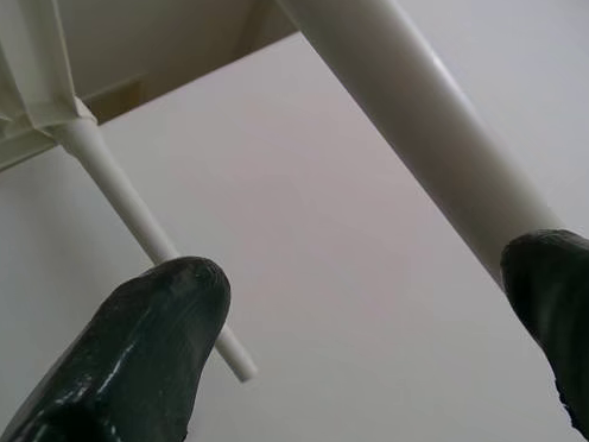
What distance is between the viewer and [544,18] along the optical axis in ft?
2.648

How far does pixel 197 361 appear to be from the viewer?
0.087 meters

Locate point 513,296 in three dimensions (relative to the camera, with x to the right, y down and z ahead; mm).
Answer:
(41, 14, 87)

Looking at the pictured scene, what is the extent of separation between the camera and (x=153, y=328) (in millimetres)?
69

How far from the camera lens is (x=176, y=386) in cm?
7.6

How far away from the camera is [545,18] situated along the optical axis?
2.650ft

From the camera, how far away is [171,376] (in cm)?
7.4

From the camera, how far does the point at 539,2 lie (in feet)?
2.664

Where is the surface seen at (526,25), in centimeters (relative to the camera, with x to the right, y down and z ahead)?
(39.8, -33.6, 79.5)

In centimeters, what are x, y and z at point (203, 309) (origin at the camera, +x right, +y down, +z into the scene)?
(-1.7, 1.6, 8.7)

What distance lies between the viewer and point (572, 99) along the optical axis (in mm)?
783

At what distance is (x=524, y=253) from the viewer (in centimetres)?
8.4
